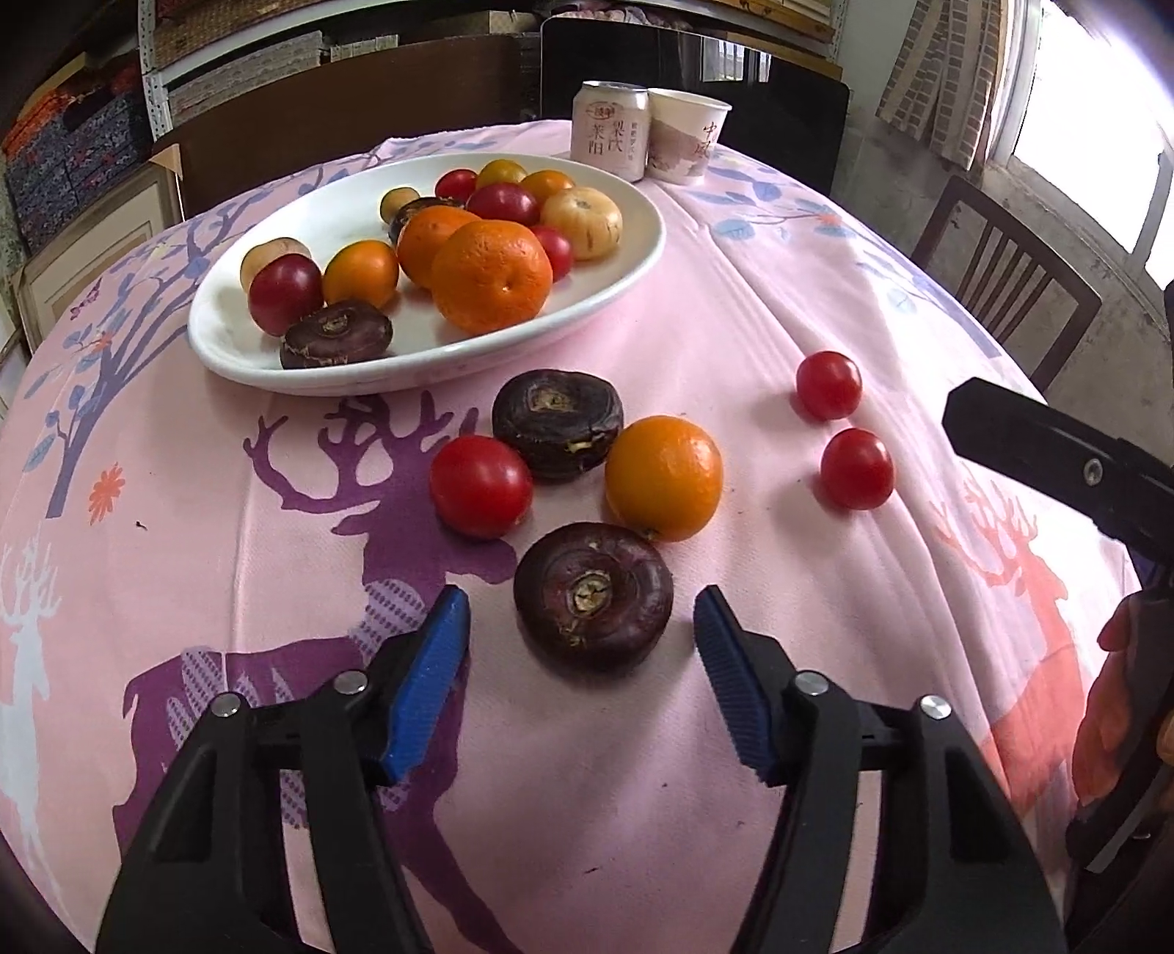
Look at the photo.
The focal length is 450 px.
| the paper cup camera distance | 11 inches |
| deeper object, the red tomato vs the drink can | the drink can |
| the orange z-depth | 5 inches |
